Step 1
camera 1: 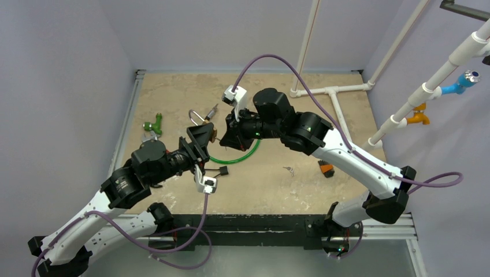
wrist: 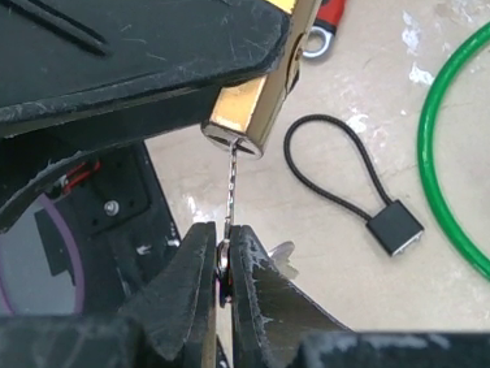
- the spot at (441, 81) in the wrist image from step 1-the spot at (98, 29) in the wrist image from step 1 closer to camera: spot at (98, 29) in the wrist image from step 1
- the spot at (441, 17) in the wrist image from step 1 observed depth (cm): 47.5
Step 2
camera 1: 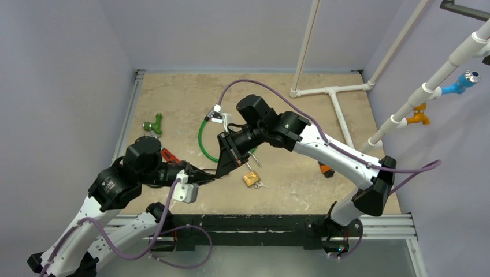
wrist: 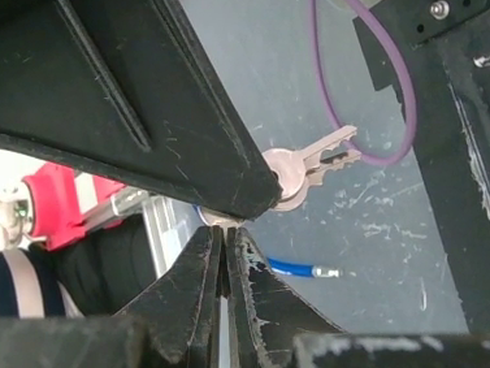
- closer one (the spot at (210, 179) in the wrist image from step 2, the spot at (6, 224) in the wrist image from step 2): spot at (210, 179) in the wrist image from step 2
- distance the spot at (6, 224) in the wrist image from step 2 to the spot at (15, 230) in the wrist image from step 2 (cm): 2.2
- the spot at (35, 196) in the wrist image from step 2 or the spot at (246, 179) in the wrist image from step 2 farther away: spot at (35, 196) in the wrist image from step 2
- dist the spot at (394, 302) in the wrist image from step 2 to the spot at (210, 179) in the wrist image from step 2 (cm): 37.6
